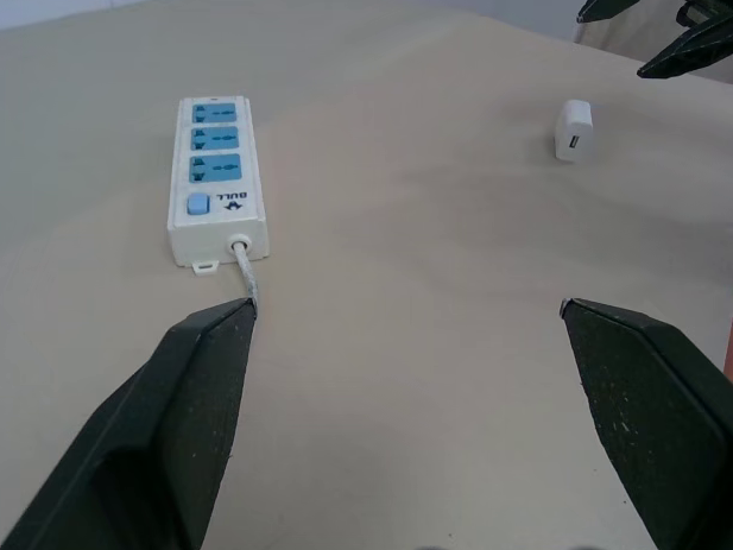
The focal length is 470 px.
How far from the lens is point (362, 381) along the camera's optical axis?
235mm

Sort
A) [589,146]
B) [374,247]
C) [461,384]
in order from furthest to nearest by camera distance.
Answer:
[589,146], [374,247], [461,384]

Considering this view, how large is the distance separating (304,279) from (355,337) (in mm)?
52

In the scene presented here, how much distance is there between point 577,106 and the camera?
16.20 inches

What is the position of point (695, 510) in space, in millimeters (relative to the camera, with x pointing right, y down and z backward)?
(45, 32, -62)

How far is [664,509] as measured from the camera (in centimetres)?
6.8

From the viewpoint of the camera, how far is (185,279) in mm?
274

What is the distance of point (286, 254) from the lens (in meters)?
0.30

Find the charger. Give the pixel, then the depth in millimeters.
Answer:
[574,130], 398 millimeters

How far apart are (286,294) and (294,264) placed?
26 mm

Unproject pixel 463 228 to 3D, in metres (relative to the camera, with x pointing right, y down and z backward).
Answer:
(0.069, -0.033, -0.335)

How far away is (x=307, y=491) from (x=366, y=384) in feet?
0.20

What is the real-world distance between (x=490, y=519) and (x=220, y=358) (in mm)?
162

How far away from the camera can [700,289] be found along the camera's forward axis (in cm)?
31.2

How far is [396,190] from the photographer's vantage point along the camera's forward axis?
36.0 cm

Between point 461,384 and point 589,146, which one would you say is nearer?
point 461,384

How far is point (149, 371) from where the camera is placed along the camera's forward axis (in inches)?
2.59

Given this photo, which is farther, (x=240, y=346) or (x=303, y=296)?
(x=303, y=296)
